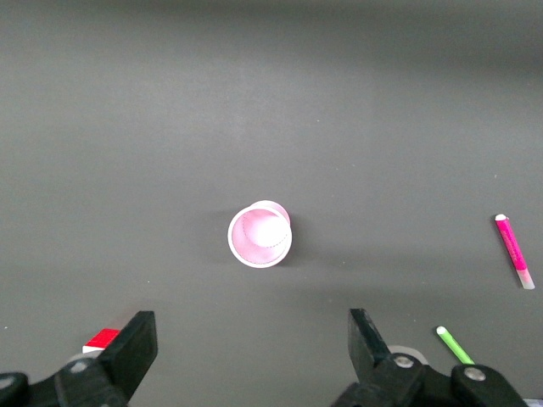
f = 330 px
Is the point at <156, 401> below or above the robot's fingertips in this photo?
below
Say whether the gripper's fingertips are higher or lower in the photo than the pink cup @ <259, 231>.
lower
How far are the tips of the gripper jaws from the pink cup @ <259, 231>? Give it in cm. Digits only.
39.3
